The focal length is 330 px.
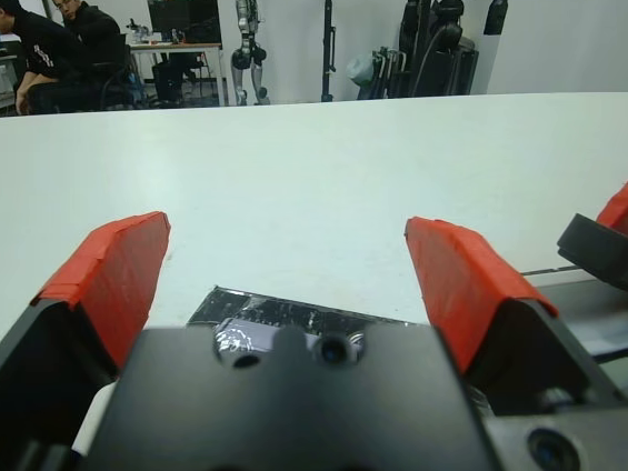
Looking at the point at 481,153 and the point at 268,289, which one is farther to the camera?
the point at 481,153

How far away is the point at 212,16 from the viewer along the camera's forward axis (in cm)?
262.6

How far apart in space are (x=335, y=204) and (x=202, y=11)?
302.2cm

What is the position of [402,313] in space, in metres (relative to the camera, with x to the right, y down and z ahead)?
(0.046, 0.041, 0.177)

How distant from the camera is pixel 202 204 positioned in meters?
0.277

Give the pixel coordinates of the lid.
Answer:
[287,309]

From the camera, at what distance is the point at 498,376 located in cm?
8.0

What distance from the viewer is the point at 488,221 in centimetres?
26.7

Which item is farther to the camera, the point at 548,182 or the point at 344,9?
the point at 344,9

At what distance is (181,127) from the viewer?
1.637 feet

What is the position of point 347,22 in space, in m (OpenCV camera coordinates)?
(0.227, -1.482, 2.437)

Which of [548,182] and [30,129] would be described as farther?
[30,129]

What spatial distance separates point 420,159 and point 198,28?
294.3 centimetres

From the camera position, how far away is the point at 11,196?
0.280 m

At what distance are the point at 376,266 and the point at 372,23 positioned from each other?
2.692 metres

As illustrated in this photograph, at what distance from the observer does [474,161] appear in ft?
1.275

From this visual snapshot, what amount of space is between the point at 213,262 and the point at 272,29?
271.5 cm

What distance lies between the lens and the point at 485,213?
0.917 feet
